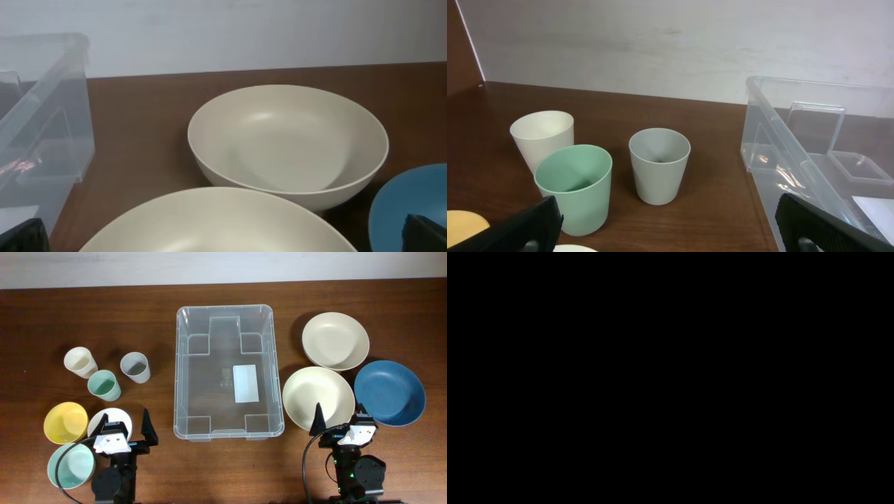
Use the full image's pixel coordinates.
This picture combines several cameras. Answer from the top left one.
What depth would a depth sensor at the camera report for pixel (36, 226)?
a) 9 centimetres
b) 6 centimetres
a) 9 centimetres
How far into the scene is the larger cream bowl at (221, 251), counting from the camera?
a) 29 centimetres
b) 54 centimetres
a) 29 centimetres
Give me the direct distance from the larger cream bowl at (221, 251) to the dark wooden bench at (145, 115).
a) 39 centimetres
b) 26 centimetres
b) 26 centimetres
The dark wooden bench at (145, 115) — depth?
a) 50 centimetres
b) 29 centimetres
a) 50 centimetres
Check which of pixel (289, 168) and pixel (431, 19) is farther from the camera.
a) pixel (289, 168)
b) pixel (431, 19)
b) pixel (431, 19)
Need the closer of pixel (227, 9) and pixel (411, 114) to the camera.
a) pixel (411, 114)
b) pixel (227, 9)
a) pixel (411, 114)
